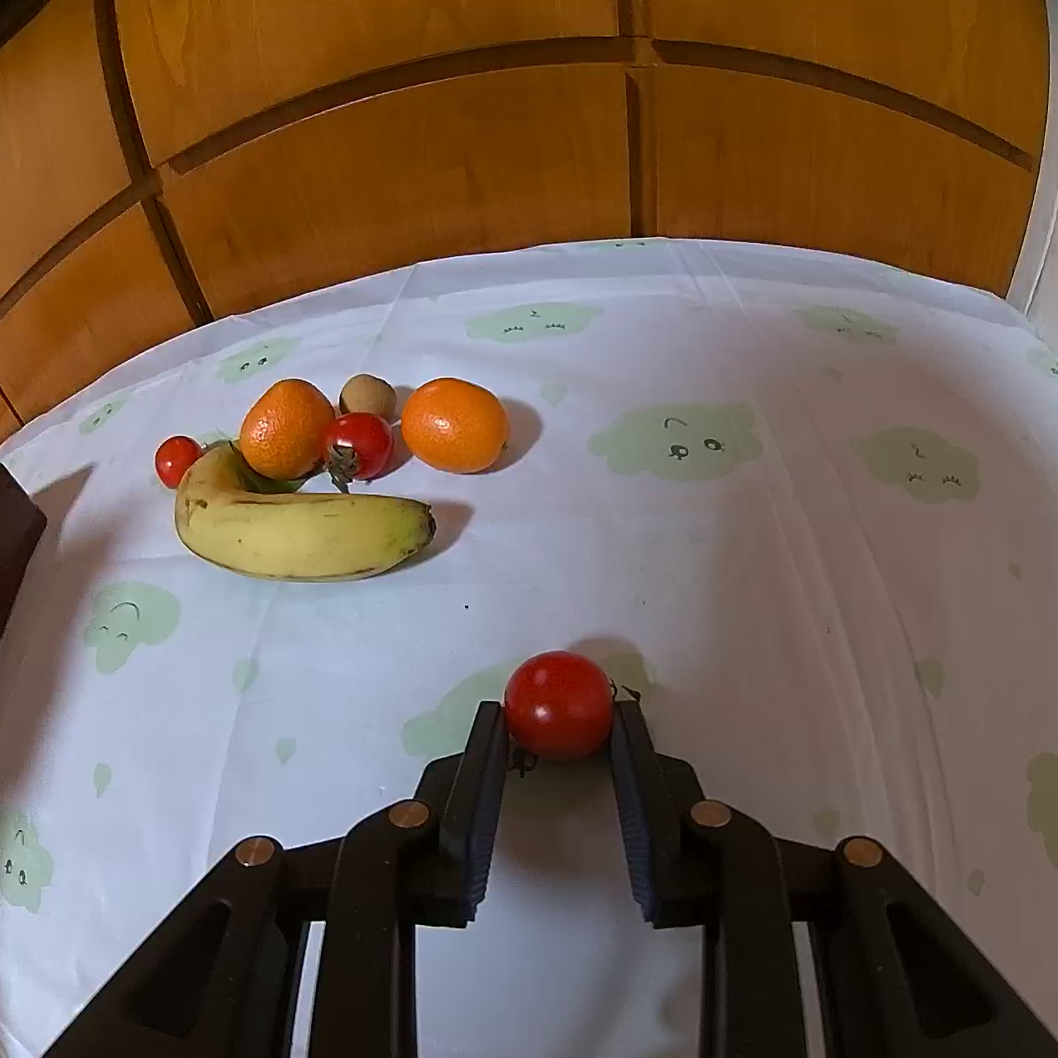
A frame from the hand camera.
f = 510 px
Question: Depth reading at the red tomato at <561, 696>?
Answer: approximately 4.4 inches

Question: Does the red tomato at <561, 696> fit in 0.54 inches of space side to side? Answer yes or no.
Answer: no

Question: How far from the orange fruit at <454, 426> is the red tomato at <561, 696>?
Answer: approximately 4.0 inches

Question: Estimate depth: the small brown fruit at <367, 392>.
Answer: approximately 7.6 inches

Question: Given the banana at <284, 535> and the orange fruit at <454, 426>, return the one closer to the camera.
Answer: the banana

